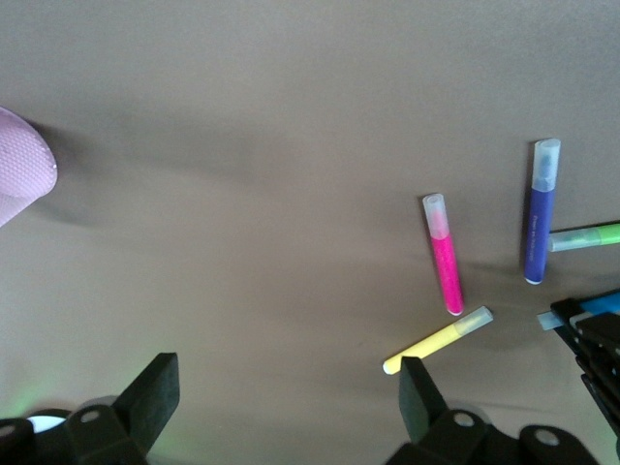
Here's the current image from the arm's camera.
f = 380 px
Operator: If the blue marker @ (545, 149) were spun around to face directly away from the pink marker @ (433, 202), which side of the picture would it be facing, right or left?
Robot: Right.
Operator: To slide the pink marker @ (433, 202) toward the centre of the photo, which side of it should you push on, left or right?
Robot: Right.
